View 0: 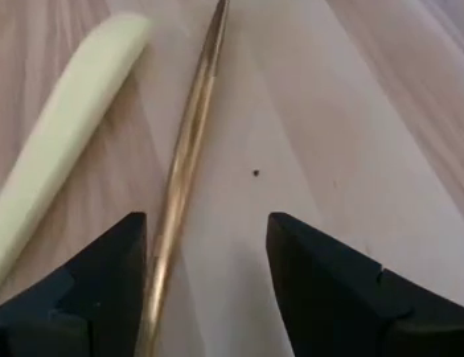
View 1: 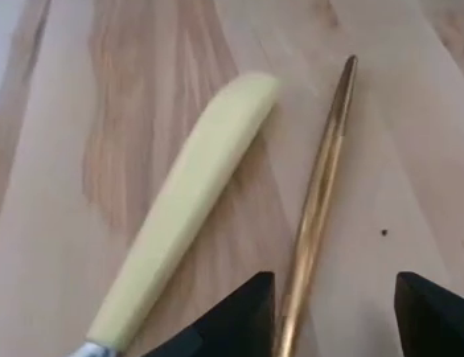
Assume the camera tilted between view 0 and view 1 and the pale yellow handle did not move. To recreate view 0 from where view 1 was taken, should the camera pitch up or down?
down
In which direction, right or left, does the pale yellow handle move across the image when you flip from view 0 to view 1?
right
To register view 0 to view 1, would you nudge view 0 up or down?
down
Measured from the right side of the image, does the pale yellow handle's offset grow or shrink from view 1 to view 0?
grow
